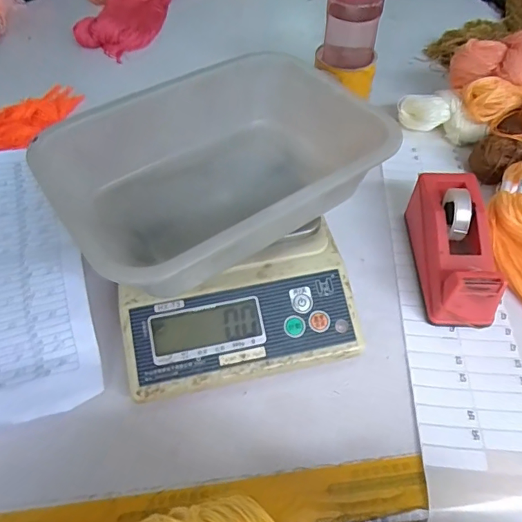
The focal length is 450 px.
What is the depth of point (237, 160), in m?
0.383
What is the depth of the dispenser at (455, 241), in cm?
44.3
